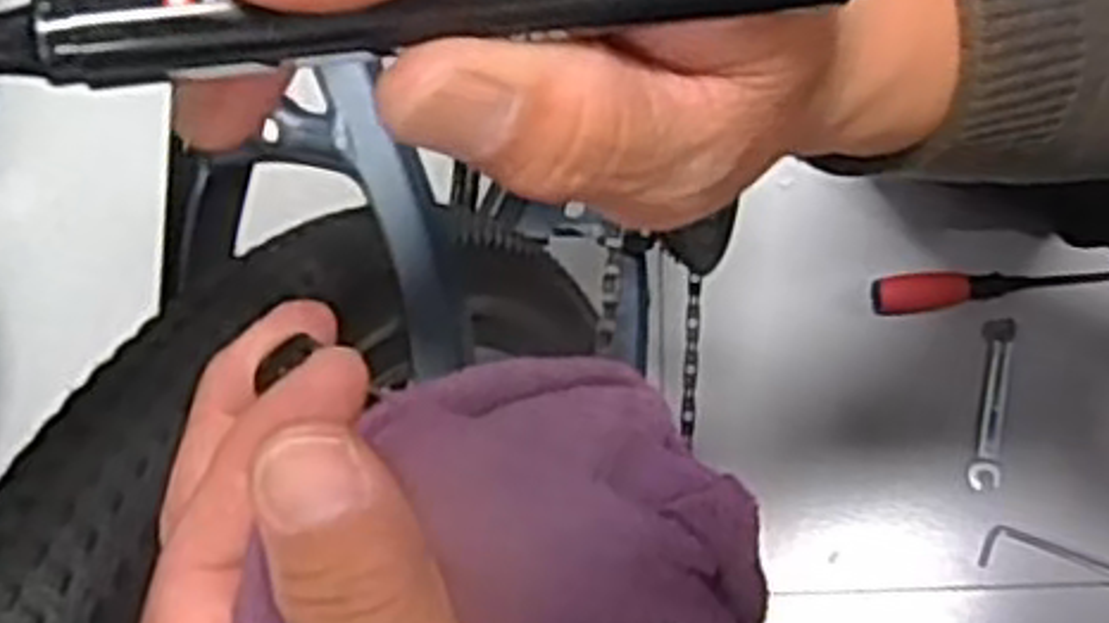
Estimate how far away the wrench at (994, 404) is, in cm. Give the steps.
Opposite edges: (1001, 317), (981, 493)
Real span across the view ~ 12.3 cm
Span in the image = sqrt((1001 - 981)**2 + (493 - 317)**2) = 177 px
Focal length ~ 1350 px
Depth = focal length * real span / span in the image = 1350 * 12.3 / 177 = 93.8 cm
